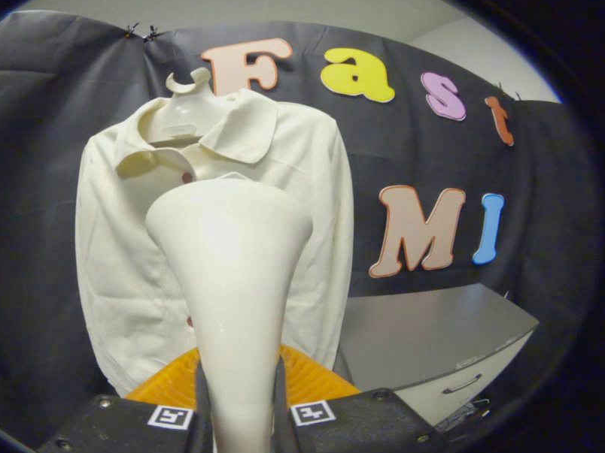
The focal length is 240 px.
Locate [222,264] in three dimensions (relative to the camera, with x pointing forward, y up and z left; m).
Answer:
(0.101, -0.019, 0.035)

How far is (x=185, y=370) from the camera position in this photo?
0.088 meters

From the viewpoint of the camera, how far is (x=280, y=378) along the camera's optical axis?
0.090 metres

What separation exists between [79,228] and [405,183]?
767 mm

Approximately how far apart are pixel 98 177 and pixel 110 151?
5.0 centimetres

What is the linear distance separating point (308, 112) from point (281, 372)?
316mm

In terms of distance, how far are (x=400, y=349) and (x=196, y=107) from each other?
532 mm

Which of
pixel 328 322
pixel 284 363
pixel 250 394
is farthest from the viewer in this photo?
pixel 328 322

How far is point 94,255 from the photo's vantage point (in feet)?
0.786

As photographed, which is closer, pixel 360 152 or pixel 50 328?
pixel 50 328

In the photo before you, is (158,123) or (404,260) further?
(404,260)

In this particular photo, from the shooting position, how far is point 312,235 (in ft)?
0.909

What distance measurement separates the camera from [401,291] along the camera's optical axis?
2.345 feet

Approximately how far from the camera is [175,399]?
61mm

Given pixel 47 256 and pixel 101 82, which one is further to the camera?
pixel 101 82

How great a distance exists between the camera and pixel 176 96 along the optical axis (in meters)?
0.266

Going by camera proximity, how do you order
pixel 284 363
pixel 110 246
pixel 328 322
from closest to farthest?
pixel 284 363 → pixel 110 246 → pixel 328 322

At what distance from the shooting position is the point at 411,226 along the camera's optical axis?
67.8cm

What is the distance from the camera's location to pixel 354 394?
0.069 m

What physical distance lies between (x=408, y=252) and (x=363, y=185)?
27.3cm

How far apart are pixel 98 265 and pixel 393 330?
506 millimetres

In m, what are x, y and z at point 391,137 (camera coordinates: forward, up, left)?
(0.633, 0.296, -0.276)

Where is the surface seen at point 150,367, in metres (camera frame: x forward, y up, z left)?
(0.245, -0.245, 0.211)
